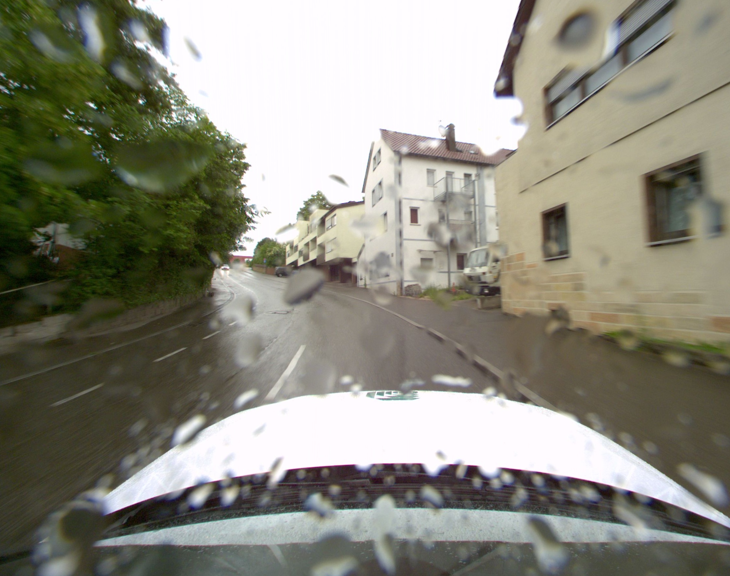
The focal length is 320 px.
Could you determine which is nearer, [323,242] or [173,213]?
[173,213]

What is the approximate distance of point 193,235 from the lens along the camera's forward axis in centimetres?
1204

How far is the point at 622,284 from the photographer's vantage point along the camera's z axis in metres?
5.55

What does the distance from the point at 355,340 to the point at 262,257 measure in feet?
240

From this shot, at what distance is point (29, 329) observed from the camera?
7482 mm

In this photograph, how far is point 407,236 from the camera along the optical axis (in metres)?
19.4

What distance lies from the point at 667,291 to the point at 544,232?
327 cm

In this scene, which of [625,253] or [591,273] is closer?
[625,253]

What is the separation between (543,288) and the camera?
7723 millimetres

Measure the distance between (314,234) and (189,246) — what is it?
109 feet

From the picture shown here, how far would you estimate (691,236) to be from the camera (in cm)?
452

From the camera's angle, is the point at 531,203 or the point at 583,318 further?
the point at 531,203

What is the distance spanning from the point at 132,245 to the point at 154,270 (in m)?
2.59

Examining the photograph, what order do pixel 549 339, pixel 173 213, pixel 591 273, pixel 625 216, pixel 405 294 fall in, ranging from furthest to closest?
pixel 405 294
pixel 173 213
pixel 549 339
pixel 591 273
pixel 625 216

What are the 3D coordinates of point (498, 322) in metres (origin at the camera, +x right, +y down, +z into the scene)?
(3.78, 0.95, 8.78)

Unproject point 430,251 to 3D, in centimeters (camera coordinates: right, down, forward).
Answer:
(419, -231, 1974)

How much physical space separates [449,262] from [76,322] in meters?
17.3

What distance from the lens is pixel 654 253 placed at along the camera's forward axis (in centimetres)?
494

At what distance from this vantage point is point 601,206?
5933 mm

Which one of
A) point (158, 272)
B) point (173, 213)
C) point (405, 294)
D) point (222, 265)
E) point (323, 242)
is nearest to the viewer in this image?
point (173, 213)

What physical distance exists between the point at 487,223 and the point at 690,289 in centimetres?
1738

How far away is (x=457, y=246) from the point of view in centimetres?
2019

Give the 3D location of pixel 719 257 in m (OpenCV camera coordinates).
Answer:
(4.98, -0.42, 4.09)
